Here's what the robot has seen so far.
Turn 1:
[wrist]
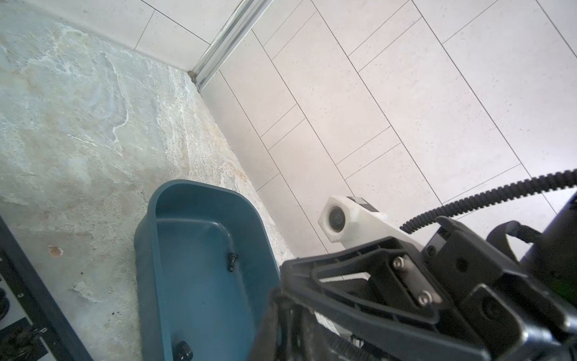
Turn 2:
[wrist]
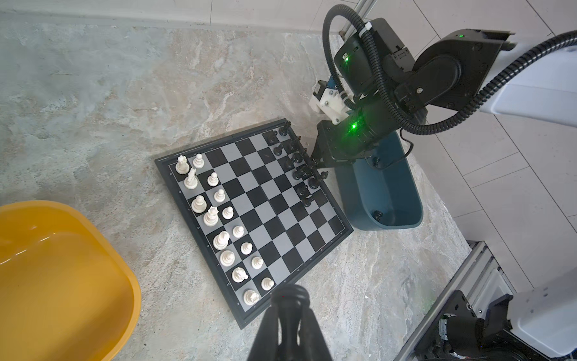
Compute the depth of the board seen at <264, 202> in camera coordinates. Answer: 13.9 in
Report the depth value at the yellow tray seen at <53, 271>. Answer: 8.9 in
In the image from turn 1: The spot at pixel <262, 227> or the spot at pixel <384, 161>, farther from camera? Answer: the spot at pixel <384, 161>
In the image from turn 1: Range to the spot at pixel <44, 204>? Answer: 7.5 in
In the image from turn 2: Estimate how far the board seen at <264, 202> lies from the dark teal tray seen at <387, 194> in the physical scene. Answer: 12.6 in
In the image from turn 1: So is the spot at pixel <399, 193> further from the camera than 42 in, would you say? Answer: no
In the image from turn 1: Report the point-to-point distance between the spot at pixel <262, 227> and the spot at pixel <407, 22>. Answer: 17.2 in
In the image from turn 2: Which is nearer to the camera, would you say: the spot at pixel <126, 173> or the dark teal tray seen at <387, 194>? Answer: the spot at pixel <126, 173>
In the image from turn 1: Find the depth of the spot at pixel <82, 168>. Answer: 9.2 in
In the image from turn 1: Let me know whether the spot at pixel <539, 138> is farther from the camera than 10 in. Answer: yes
